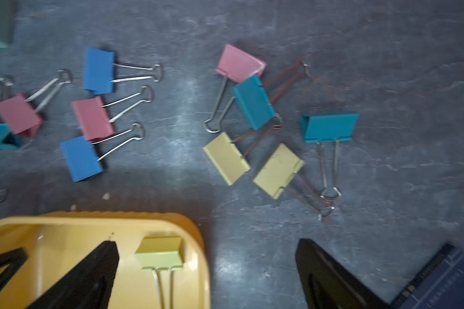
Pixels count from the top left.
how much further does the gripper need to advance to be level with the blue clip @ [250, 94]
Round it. 0.16 metres
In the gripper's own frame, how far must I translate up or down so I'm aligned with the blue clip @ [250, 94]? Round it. up: 0.04 metres
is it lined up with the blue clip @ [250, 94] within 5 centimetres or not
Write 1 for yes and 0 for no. 0
